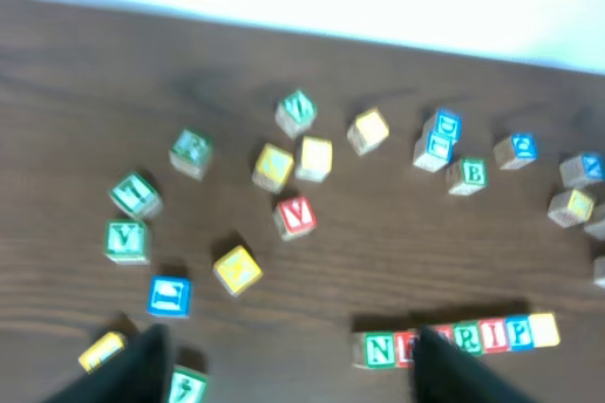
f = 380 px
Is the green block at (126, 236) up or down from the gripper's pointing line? down
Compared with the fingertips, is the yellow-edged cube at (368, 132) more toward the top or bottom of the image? top
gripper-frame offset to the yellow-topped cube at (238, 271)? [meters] 0.041 to the left, then 0.121 down, then 0.204 forward
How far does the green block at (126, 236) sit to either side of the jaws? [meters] 0.134 to the left
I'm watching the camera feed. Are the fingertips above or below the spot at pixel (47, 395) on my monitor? above
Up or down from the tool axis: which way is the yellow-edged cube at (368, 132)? down
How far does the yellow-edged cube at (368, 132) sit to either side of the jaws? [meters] 0.088 to the right
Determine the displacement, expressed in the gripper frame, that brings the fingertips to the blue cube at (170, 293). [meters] 0.095 to the left, then 0.127 down, then 0.181 forward
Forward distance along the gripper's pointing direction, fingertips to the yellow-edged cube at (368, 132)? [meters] 0.331
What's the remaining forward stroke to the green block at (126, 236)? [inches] 8.1
